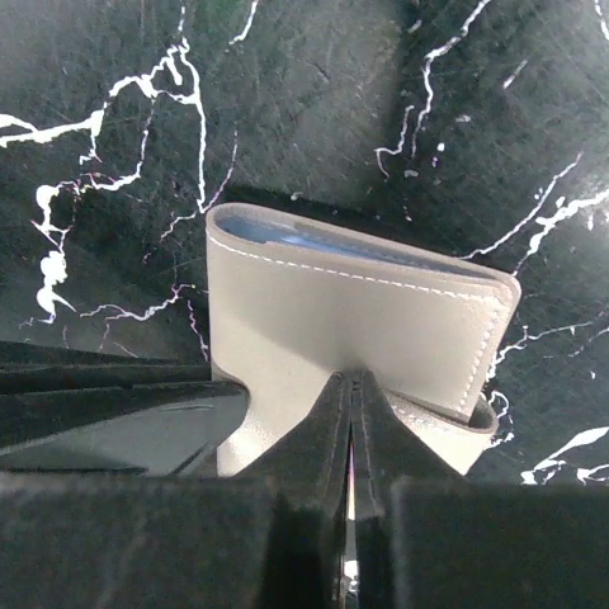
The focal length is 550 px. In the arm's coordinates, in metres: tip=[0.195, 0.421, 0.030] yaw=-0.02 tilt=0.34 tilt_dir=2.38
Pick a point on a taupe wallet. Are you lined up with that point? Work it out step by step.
Taupe wallet: pixel (333, 298)
Where the gripper would land: (364, 346)
Offset right in the picture ~ -0.005 m
Offset up in the picture ~ 0.025 m
Picture right, in the arm's axes = (cos(yaw), sin(yaw)) = (cos(-0.02), sin(-0.02)) = (1.000, -0.020)
Picture up, in the arm's axes = (-sin(yaw), cos(yaw)) = (0.020, 1.000)
Move = offset right * picture right + offset up * picture up = -0.005 * (1.000, -0.020) + 0.025 * (0.020, 1.000) = (-0.005, 0.025) m
Target = tip + move = (0.195, 0.421) + (-0.005, 0.025) = (0.190, 0.446) m
Distance to move = sqrt((-0.005)**2 + 0.025**2) = 0.025 m
Lined up (within 0.02 m)? 0.025 >= 0.02, so no
